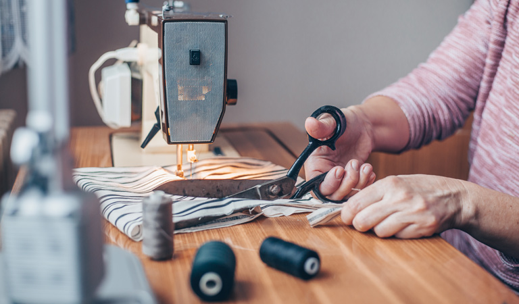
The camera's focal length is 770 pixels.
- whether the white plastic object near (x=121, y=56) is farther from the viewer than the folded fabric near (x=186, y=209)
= yep
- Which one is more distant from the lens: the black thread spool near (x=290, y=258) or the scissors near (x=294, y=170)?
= scissors
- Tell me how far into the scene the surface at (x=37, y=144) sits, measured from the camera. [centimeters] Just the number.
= 49
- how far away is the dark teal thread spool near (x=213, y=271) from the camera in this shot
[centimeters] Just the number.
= 57
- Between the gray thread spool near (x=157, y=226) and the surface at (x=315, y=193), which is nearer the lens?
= gray thread spool near (x=157, y=226)
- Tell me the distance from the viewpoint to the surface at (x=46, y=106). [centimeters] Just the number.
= 50
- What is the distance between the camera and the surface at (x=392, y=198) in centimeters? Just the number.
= 68
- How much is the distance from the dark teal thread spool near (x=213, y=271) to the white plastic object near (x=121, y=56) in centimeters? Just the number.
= 50
